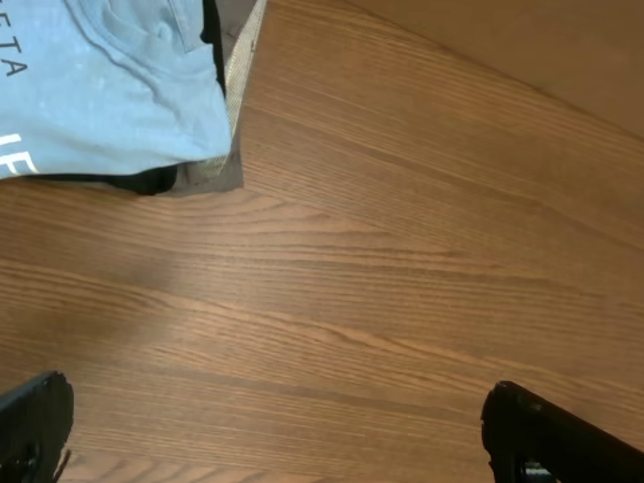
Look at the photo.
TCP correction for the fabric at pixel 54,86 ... Left by 16 cm, up by 4 cm
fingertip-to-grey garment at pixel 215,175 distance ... 32 cm
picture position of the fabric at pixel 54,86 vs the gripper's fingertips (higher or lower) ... Higher
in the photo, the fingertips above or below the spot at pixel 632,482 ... Above
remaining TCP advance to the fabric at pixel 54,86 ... 25 cm
